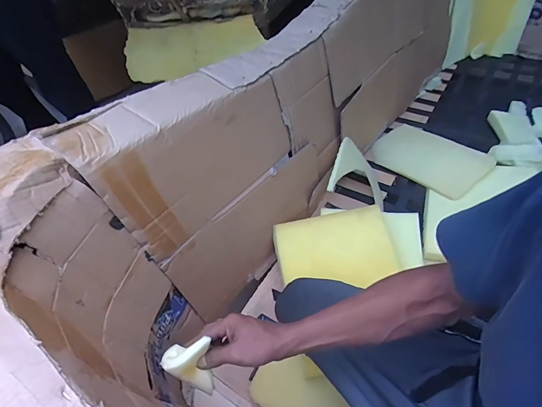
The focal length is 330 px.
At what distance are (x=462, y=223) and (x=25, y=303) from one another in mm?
498

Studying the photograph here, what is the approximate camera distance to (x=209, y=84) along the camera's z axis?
0.604 m

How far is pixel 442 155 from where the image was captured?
1.036 meters

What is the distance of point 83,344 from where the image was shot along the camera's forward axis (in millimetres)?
412

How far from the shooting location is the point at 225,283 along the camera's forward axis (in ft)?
2.608

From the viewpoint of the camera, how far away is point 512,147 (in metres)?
1.029

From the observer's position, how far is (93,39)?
1426 mm

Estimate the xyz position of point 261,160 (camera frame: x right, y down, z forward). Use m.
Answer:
(-0.022, -0.101, 0.783)

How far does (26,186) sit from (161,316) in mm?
345

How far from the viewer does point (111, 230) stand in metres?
0.530

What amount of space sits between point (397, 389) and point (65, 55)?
1347 millimetres

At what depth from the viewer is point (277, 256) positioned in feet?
2.769

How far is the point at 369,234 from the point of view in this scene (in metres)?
0.848

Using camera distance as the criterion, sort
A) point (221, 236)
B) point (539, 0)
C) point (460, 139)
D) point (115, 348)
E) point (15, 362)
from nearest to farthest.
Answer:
1. point (15, 362)
2. point (115, 348)
3. point (221, 236)
4. point (460, 139)
5. point (539, 0)

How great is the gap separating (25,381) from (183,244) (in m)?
0.353

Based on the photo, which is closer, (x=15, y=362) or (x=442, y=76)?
(x=15, y=362)

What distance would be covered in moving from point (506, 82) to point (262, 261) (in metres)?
1.304

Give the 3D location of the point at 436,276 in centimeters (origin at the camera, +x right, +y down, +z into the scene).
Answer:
(21.5, 9.5, 43.1)

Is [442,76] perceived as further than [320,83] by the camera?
Yes

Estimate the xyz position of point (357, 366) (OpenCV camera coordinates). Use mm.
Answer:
(137, 259, 526)

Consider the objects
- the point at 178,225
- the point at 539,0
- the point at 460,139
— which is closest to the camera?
the point at 178,225

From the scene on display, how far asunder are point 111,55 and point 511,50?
176.4 centimetres

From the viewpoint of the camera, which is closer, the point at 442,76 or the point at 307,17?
the point at 307,17
